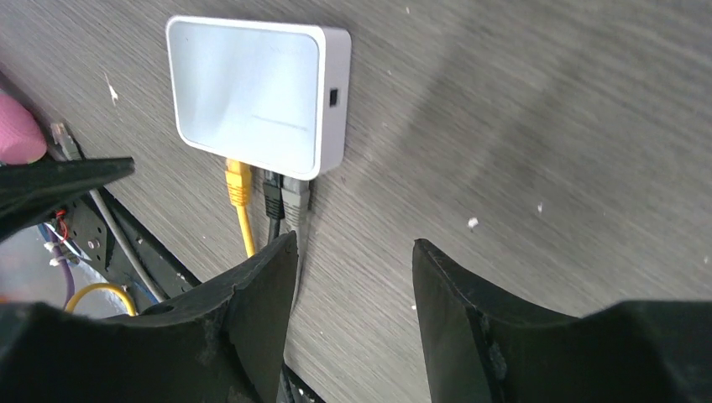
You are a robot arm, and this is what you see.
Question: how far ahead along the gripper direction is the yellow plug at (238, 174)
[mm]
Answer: About 66 mm, forward only.

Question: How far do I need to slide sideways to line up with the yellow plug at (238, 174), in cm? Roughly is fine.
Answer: Estimate: 7 cm to the left.

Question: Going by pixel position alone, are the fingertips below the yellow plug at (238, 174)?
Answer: Yes.

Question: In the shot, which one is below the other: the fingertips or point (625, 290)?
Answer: In the shot, point (625, 290) is below the fingertips.

